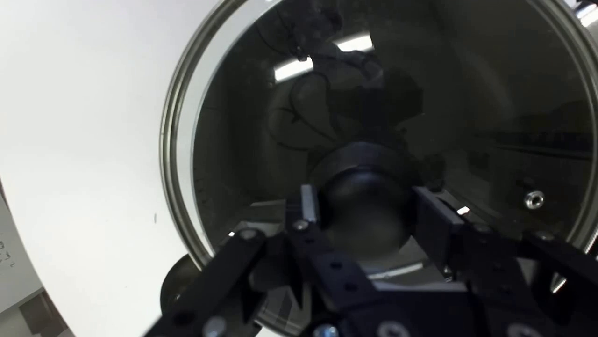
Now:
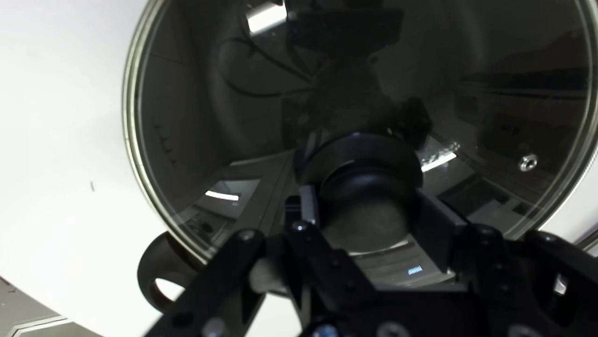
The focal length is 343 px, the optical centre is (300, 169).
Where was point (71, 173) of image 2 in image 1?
[146, 204]
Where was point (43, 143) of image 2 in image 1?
[131, 174]
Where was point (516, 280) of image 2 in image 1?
on the gripper
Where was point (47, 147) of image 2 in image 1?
[133, 178]
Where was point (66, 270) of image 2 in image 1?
[115, 304]
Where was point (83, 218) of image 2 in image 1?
[144, 250]
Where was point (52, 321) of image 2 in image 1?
out of view
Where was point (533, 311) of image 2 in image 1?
on the gripper
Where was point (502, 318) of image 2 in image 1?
on the gripper
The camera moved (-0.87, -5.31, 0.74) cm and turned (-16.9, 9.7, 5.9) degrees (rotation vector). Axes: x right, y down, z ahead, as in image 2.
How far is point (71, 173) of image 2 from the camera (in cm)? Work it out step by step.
Same point in image 1: (146, 204)
Lens distortion: small
Without the rotation = (146, 204) rotated by (16.9, -9.7, -5.9) degrees = (68, 121)
Parallax in y = 121 - 173 = -52 px
Pixels from centre = 121 - 169 = -48 px
Depth = (focal length * move down - pixels from centre * move ahead) / parallax = (343 * (-5.31) - (-48) * 0.74) / (-52) = (-1821.33 - (-35.52)) / (-52) = -1785.81 / (-52) = 34.3 cm
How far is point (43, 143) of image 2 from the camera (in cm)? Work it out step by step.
Same point in image 1: (131, 174)
Lens distortion: small
Without the rotation = (131, 174) rotated by (16.9, -9.7, -5.9) degrees = (40, 89)
Parallax in y = 89 - 143 = -54 px
Pixels from centre = 89 - 169 = -80 px
Depth = (focal length * move down - pixels from centre * move ahead) / parallax = (343 * (-5.31) - (-80) * 0.74) / (-54) = (-1821.33 - (-59.2)) / (-54) = -1762.13 / (-54) = 32.6 cm
